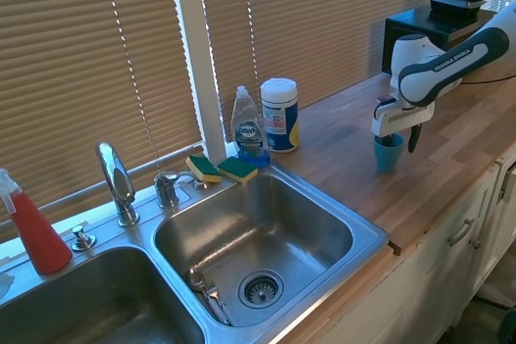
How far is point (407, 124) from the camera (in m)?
1.07
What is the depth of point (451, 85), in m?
0.91
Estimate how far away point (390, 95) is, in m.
1.03
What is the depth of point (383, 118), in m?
1.01
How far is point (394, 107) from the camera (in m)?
1.02
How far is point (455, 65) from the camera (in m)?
0.80
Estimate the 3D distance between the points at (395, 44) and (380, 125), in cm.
20.8
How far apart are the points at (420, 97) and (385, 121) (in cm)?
16.7
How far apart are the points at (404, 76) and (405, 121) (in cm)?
21.1
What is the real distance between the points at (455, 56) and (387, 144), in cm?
35.1
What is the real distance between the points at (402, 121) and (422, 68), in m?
0.23
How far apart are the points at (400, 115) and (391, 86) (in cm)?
8.1
